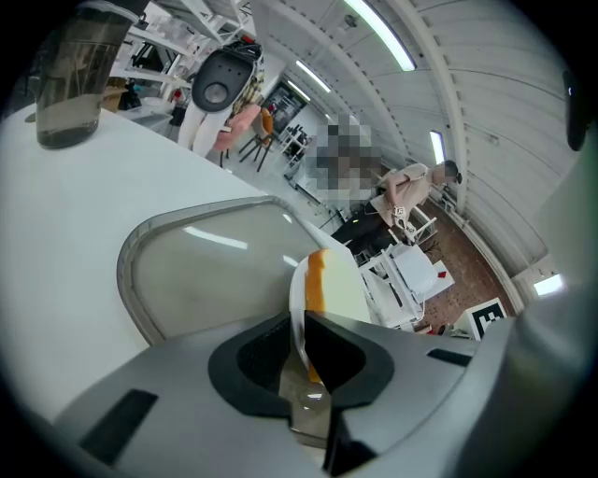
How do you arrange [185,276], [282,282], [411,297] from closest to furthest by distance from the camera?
1. [185,276]
2. [282,282]
3. [411,297]

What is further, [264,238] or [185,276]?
[264,238]

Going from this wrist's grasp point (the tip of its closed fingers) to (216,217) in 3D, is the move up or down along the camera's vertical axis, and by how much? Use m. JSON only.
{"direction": "up", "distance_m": 0.075}

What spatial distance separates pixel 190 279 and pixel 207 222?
0.193 feet

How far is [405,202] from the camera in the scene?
1.18 m

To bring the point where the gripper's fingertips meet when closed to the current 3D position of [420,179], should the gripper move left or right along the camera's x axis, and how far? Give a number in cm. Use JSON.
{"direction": "right", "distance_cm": 113.3}

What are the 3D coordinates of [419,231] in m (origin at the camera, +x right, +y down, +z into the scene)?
(2.652, -0.191, 2.551)

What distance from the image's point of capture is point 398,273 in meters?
1.06

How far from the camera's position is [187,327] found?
0.209ft

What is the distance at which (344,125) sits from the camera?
3859mm

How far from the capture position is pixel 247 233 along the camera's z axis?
0.15 meters

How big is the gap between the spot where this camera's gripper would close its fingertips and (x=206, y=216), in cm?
12.4

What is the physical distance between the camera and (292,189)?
301.7 centimetres

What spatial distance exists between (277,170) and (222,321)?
3409 millimetres

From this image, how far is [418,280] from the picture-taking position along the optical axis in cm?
89.6

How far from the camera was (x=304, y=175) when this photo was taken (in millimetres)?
3121

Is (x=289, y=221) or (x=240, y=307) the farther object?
(x=289, y=221)

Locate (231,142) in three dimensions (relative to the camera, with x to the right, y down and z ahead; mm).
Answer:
(-757, -1108, 1332)

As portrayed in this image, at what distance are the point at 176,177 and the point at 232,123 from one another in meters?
1.70

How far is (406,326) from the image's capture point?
2392 millimetres

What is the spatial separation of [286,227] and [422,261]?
126.2cm

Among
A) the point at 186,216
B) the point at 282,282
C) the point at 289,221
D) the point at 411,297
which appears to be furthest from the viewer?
the point at 411,297

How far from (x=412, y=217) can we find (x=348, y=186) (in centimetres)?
195.1

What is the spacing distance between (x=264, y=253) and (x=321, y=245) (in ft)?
0.47

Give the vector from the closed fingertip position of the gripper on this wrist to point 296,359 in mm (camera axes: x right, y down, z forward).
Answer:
(-9, 60, 0)

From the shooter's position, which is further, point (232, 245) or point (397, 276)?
point (397, 276)

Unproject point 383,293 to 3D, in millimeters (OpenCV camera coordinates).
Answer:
(774, 490, 1125)
